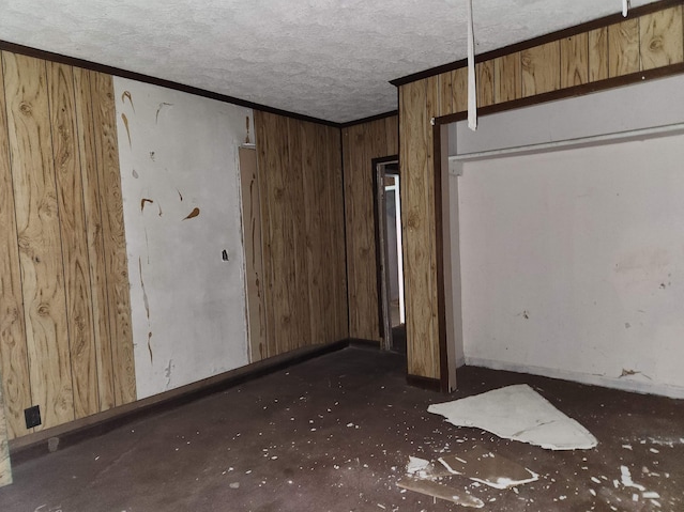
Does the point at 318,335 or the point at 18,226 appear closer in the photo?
the point at 18,226

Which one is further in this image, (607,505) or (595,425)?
(595,425)

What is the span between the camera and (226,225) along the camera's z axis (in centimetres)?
428

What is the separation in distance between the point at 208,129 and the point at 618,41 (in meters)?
3.21

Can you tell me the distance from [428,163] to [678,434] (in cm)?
260

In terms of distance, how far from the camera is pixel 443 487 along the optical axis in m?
2.46

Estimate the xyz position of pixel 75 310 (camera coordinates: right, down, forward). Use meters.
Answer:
(-1.88, 0.38, 3.21)

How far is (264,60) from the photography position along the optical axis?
132 inches

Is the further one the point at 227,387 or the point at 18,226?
the point at 227,387

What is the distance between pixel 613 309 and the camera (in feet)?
12.8

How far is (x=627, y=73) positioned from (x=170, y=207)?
3.45 metres

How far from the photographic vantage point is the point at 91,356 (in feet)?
10.8

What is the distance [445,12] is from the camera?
8.86 ft

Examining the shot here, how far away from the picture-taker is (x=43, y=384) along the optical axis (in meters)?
3.03

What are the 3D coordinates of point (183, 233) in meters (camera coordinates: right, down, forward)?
(-1.36, -0.19, 3.91)

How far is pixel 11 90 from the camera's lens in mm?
2918

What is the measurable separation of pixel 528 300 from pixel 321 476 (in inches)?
107

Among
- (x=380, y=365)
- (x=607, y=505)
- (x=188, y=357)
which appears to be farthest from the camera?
(x=380, y=365)

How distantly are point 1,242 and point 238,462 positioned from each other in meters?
2.03

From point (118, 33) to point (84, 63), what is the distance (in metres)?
0.60

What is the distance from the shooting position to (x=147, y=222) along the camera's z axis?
143 inches

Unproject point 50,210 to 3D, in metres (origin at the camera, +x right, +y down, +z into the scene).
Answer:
(-1.98, -0.31, 3.10)

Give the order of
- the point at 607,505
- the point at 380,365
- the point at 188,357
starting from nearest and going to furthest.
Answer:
the point at 607,505 → the point at 188,357 → the point at 380,365
